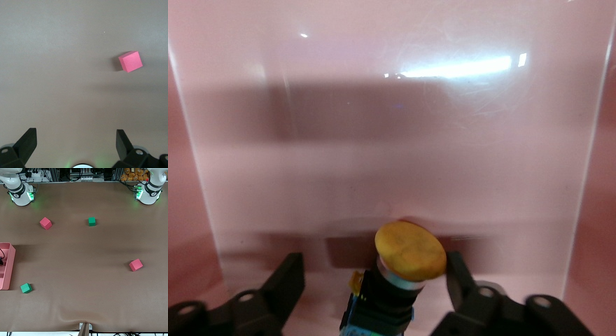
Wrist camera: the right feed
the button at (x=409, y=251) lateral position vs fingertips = Right: 2 centimetres.
